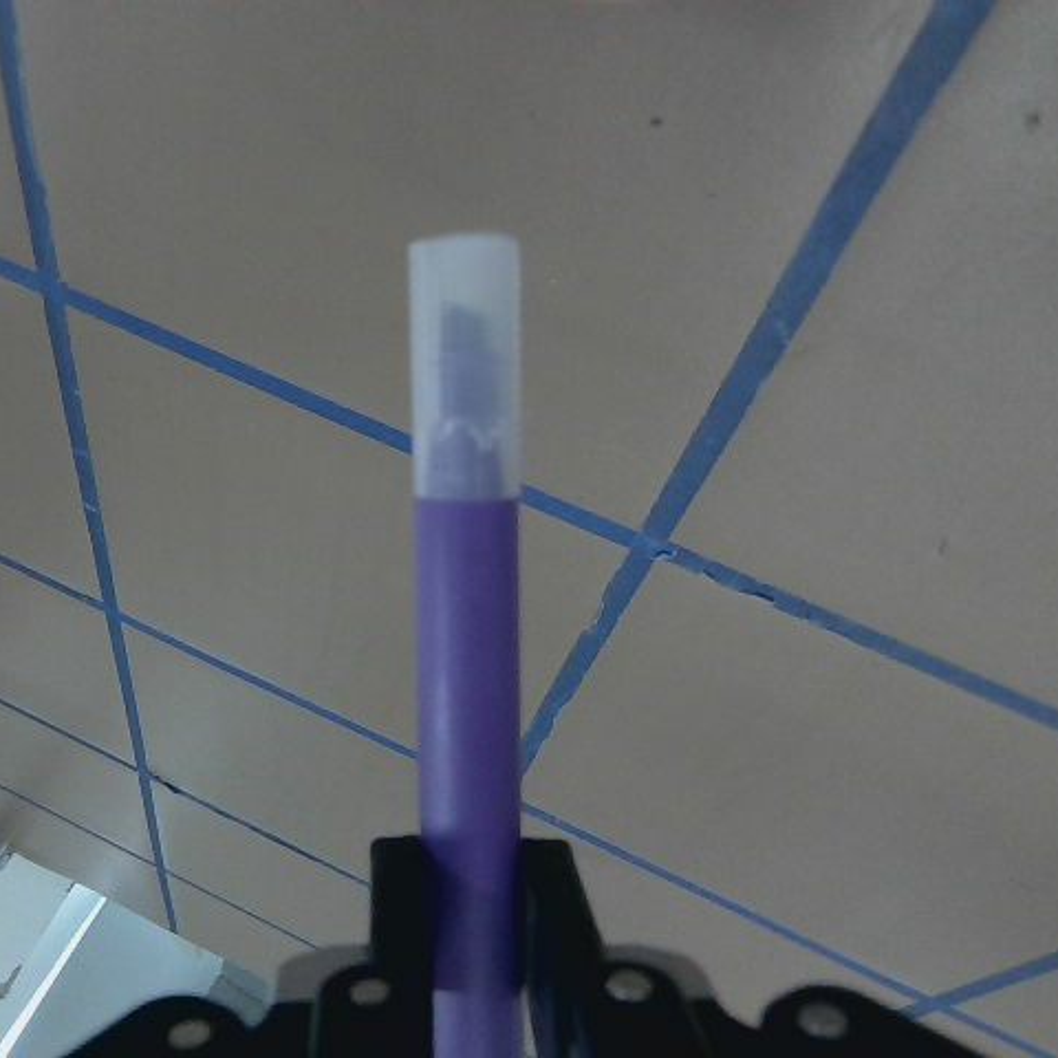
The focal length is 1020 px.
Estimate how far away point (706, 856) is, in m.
0.50
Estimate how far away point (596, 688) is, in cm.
43.3
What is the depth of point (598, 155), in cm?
25.6
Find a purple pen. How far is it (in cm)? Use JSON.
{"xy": [461, 274], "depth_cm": 13.9}
